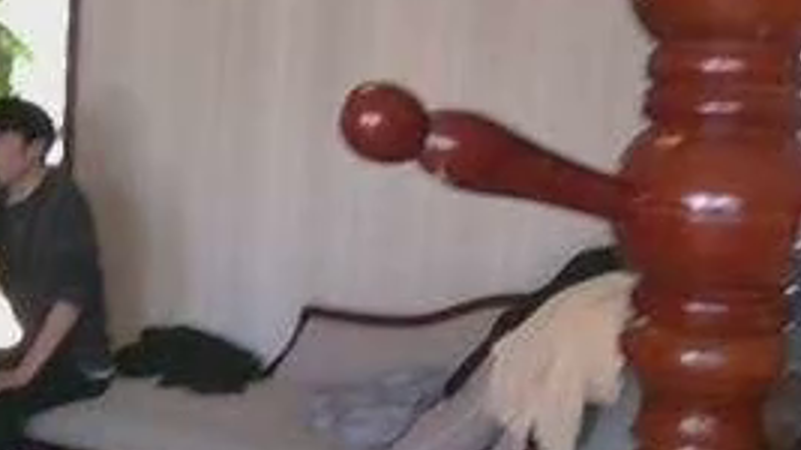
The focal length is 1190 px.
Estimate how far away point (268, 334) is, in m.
4.042
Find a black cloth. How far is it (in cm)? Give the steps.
Location: (37, 238)
Edge pixels: (9, 298), (86, 201)
Apparent span = √((86 - 9)² + (298 - 201)²) = 124 px
Physical span ≈ 35.7 cm
Distance from the camera = focal length × physical span / apparent span = 1190 × 35.7 / 124 = 342.6 cm
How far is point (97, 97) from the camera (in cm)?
417.3
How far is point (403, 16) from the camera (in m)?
3.759
